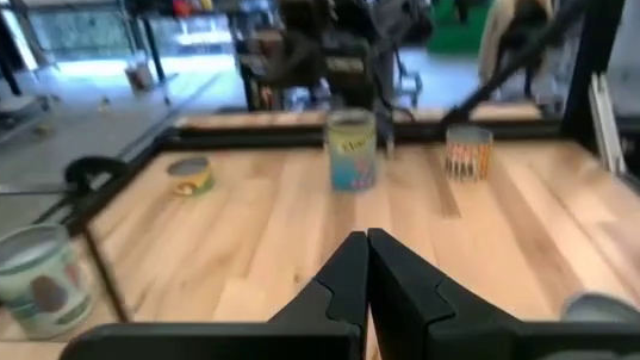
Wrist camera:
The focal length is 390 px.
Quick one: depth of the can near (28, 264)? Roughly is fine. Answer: 0.32 metres
